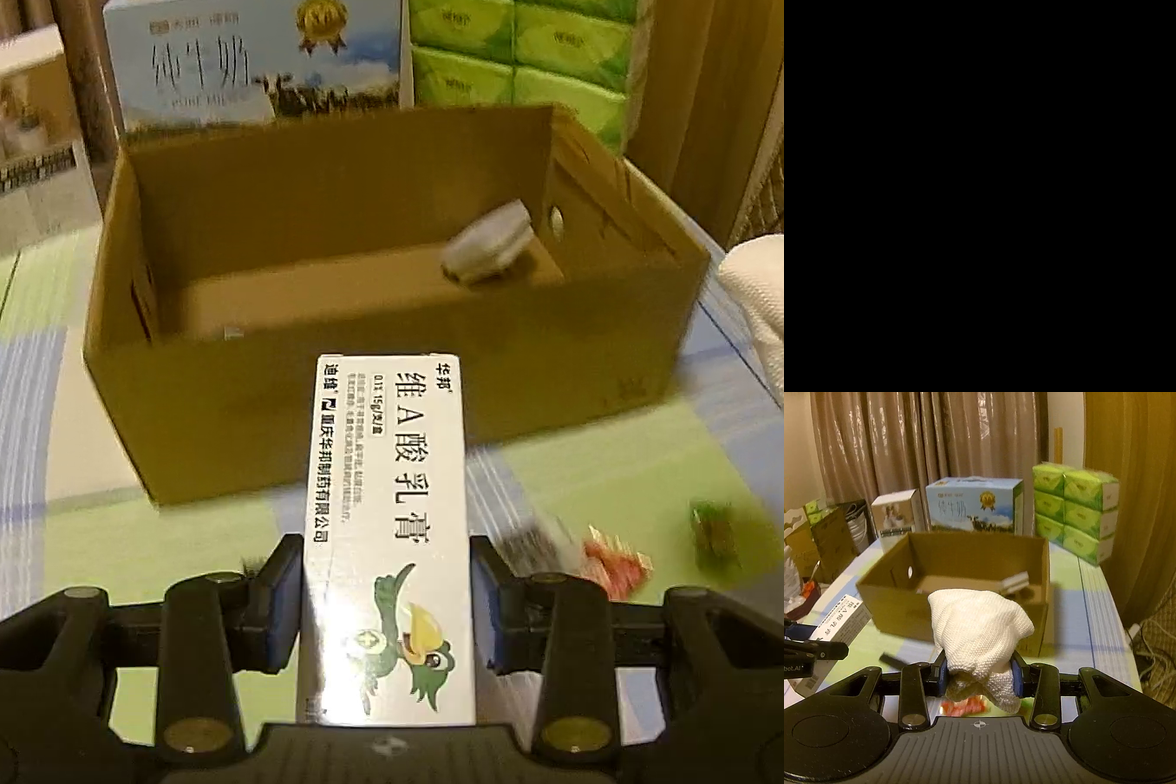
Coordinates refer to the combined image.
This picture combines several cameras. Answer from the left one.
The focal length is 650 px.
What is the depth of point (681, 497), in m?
0.372
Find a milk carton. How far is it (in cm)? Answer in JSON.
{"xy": [251, 59], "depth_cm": 52.4}
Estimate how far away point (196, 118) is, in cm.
56.0
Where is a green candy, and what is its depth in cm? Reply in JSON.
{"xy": [713, 526], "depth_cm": 34.2}
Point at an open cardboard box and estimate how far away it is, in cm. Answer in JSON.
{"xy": [406, 316], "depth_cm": 29.6}
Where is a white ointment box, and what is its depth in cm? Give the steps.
Pixel: (387, 500)
Edge pixels: (304, 543), (469, 537)
Size in the image = √((469 - 304)² + (543 - 537)²) = 165 px
Actual size ≈ 3.7 cm
Depth = focal length × actual size / size in the image = 650 × 3.7 / 165 = 14.6 cm
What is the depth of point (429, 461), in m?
0.153
